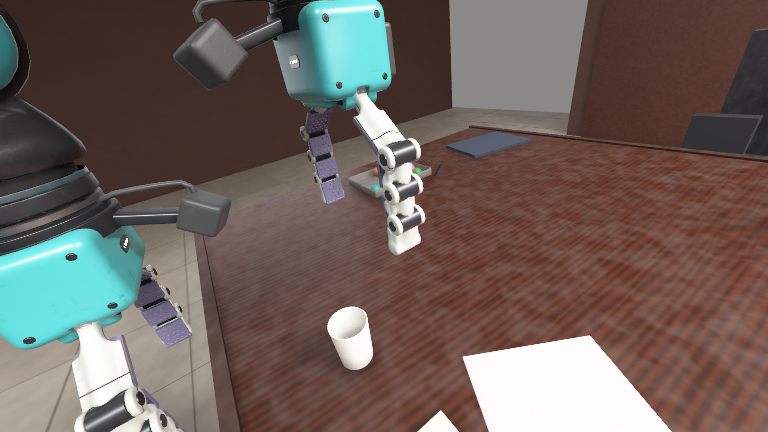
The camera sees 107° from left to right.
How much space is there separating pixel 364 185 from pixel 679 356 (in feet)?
3.593

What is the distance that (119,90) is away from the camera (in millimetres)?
3539

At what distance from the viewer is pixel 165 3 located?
11.529 ft

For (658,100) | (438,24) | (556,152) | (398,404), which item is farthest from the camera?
(438,24)

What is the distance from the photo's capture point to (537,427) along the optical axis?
1.362ft

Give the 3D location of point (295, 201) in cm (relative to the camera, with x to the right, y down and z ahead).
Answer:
(-40.0, -6.6, 128.3)

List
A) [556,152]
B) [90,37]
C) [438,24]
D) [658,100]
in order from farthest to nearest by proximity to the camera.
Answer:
[438,24] > [90,37] > [658,100] > [556,152]

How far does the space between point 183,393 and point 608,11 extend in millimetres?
4798

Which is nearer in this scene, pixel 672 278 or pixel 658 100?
pixel 672 278

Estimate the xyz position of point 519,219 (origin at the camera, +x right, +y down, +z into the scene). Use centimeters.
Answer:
(42.7, 1.1, 89.6)

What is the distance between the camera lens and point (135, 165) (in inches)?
151.96

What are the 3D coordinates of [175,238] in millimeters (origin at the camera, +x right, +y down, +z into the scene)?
(-2093, 226, 2851)

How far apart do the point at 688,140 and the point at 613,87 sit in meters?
2.248

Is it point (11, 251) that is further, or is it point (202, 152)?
point (202, 152)

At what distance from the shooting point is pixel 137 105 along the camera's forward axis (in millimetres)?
3675

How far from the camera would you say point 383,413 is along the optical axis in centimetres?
46.5

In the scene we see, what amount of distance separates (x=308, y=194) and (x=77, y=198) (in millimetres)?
1199

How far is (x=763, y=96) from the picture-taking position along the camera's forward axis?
1381 millimetres

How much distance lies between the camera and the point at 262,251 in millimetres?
954

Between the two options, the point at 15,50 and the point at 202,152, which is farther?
the point at 202,152

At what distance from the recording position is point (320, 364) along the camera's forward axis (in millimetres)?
558

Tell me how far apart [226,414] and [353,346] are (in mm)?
246

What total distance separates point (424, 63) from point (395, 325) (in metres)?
6.328
